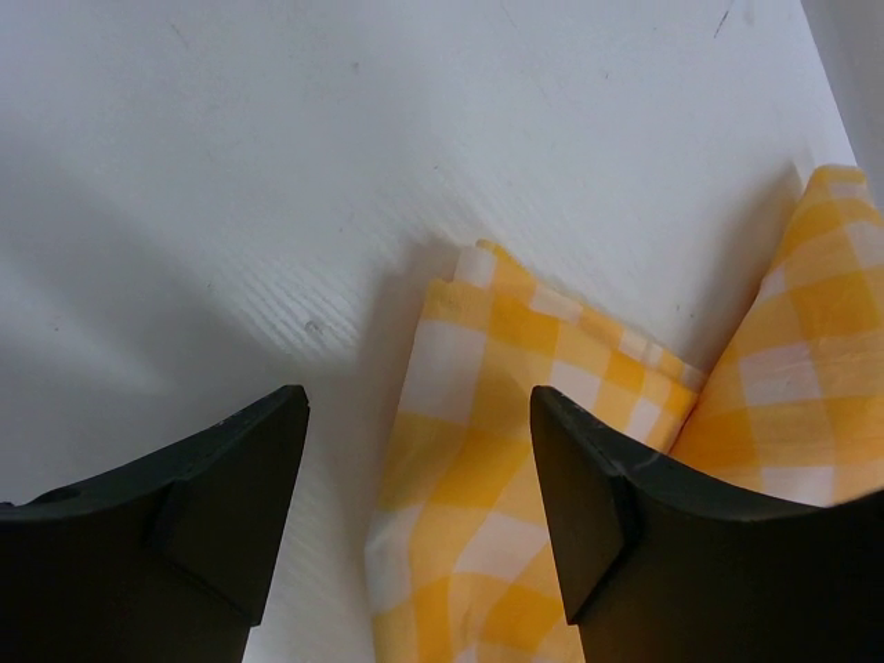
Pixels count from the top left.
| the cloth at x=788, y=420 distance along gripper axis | 2.7cm |
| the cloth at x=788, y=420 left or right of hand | Right |
